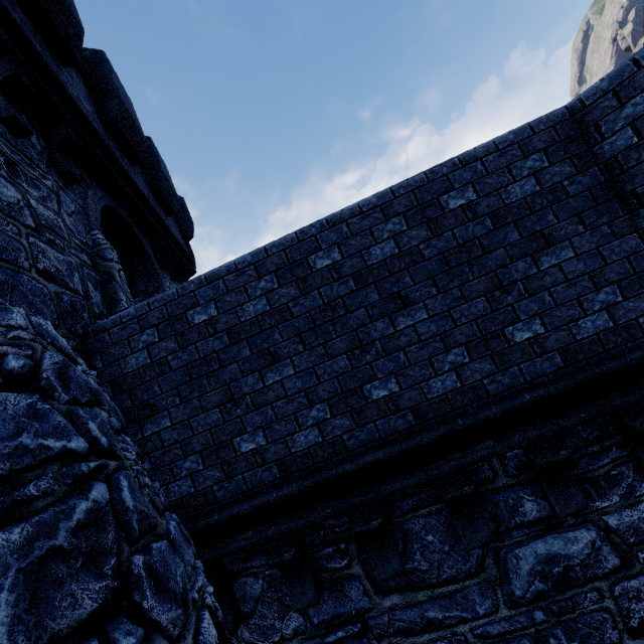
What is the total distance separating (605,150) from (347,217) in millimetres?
2585

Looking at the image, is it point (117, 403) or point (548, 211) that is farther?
point (117, 403)

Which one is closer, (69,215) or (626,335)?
(626,335)

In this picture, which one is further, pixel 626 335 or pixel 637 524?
pixel 637 524

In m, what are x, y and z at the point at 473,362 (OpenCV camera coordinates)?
(1.51, 0.41, 3.21)

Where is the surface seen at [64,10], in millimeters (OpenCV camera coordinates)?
(-4051, -4908, 5074)

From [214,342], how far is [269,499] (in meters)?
1.75

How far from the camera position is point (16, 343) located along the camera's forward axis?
2.36m

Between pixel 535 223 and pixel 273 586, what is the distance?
4936mm

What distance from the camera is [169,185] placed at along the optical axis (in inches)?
384

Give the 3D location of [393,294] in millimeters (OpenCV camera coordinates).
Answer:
(753, -290, 3369)

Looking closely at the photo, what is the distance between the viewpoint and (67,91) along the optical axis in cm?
497

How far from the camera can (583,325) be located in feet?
10.2

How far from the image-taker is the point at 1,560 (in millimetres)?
1551

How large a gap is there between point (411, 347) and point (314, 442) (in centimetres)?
140

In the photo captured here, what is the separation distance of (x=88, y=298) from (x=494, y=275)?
4.96 m

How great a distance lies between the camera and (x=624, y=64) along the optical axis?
2.96m

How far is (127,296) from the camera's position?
5.09 metres

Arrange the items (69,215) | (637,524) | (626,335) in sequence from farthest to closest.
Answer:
(69,215) → (637,524) → (626,335)

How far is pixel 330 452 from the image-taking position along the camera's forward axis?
333 cm

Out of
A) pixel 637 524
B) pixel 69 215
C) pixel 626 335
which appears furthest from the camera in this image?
pixel 69 215

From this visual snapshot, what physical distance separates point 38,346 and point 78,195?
4025mm

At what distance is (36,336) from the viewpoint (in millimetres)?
2600
